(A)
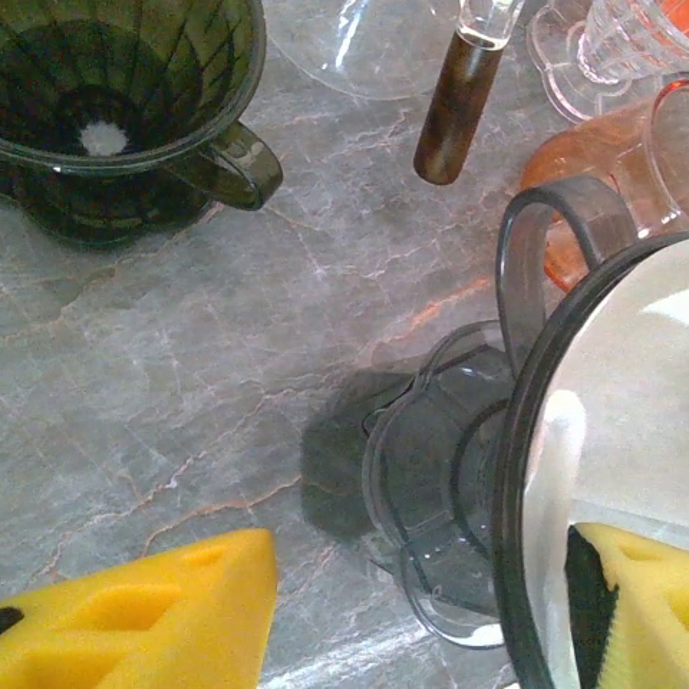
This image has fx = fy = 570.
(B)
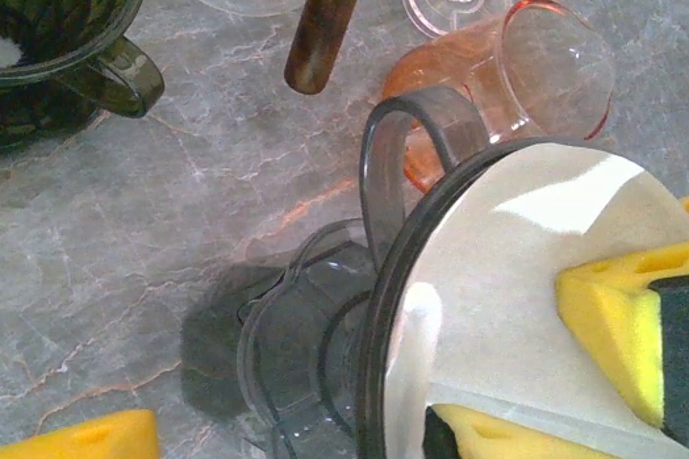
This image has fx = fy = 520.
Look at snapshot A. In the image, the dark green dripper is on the left.
